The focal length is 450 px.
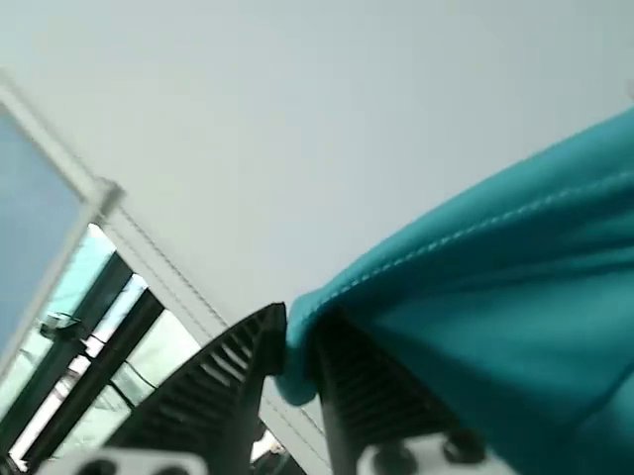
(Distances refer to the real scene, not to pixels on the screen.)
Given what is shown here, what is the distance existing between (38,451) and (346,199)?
3.440ft

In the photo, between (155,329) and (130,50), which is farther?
(155,329)

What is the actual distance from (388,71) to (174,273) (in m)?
0.333

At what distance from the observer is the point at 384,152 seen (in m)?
0.474

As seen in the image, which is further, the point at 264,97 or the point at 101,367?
the point at 101,367

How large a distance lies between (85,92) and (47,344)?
661mm

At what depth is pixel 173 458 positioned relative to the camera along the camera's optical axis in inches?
2.86

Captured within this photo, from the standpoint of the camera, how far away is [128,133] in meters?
0.562

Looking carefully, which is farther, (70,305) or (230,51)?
(70,305)

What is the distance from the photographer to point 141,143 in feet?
1.822

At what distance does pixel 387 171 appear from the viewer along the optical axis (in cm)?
47.1

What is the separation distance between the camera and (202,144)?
0.532 metres

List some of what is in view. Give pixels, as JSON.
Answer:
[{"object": "teal shirt", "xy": [495, 298]}]

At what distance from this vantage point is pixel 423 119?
46.6 centimetres

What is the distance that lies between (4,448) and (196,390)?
1.292m

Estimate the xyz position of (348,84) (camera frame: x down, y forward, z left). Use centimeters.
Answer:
(-16.9, 49.0, -3.6)

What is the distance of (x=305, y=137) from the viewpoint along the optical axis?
498 mm

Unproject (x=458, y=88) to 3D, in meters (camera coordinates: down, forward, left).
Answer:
(-0.154, 0.459, -0.146)
